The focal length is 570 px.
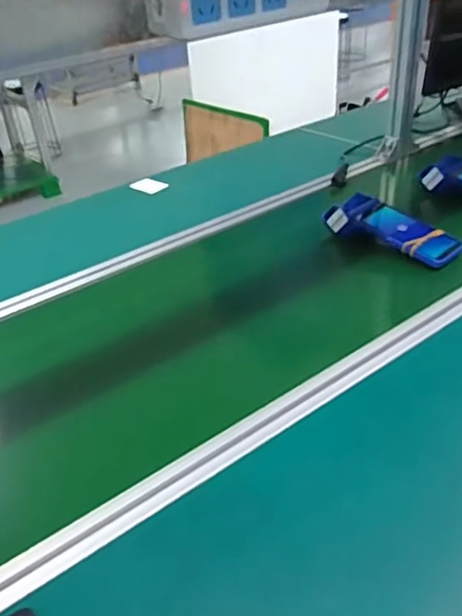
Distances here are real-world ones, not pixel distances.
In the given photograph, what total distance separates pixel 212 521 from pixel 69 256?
706 millimetres

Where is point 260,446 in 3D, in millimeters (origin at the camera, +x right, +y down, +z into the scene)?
(30, 145, 591)

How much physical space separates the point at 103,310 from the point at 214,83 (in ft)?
6.86

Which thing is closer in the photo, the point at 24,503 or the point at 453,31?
the point at 24,503

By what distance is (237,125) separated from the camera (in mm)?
2526

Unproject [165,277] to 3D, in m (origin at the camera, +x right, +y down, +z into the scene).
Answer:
(-0.103, -0.048, 0.916)

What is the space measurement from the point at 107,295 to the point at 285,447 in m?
0.40

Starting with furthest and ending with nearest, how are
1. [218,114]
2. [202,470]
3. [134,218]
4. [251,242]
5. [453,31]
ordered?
1. [218,114]
2. [453,31]
3. [134,218]
4. [251,242]
5. [202,470]

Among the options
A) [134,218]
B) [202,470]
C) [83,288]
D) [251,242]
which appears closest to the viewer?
[202,470]

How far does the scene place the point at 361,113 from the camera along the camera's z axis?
1573 mm

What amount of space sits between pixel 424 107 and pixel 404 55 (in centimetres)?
34.9

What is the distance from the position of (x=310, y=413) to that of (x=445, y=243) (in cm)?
42.3

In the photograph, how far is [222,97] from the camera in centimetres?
268.3

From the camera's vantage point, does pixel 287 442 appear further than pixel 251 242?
No

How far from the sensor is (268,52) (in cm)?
252.3

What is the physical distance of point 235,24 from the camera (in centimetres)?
58.2

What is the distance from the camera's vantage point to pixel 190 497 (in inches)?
21.65

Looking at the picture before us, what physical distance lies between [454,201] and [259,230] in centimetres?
36.1

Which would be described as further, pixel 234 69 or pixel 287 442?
pixel 234 69

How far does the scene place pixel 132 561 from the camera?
19.94 inches

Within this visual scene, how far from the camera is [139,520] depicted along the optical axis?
528 millimetres

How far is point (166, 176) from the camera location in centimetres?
128.3

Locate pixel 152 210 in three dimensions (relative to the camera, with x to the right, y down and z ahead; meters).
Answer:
(-0.159, -0.198, 1.183)
